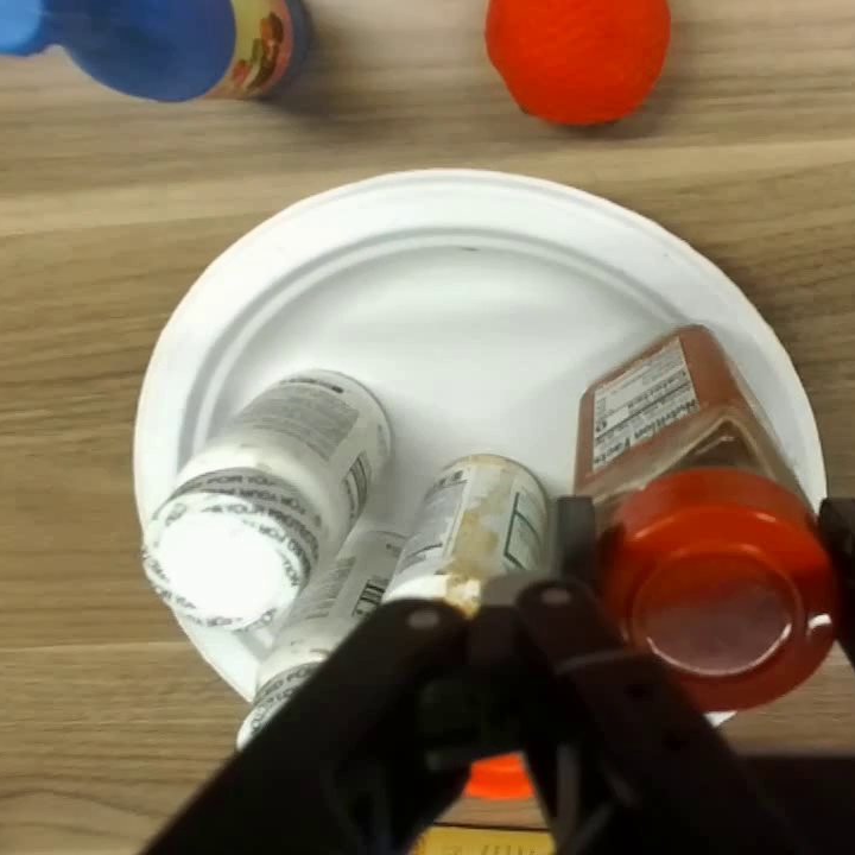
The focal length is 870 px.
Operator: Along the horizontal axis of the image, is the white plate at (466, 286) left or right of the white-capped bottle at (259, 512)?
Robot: right
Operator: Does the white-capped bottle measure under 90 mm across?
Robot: yes
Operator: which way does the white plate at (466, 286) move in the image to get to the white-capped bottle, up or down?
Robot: down
